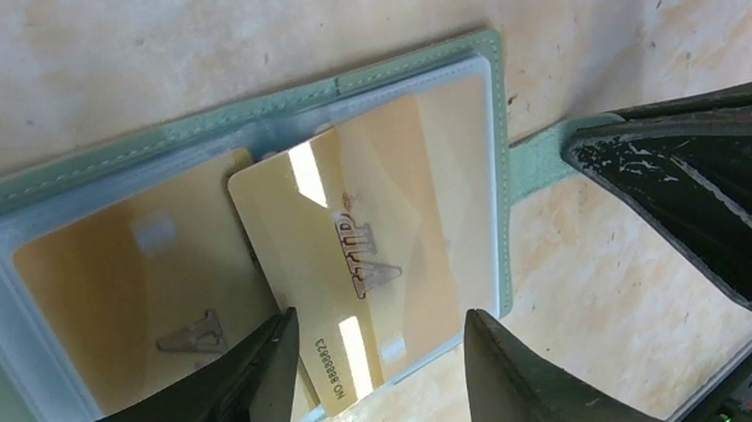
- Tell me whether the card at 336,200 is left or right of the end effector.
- Left
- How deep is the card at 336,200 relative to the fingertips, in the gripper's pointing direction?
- 2.3 centimeters
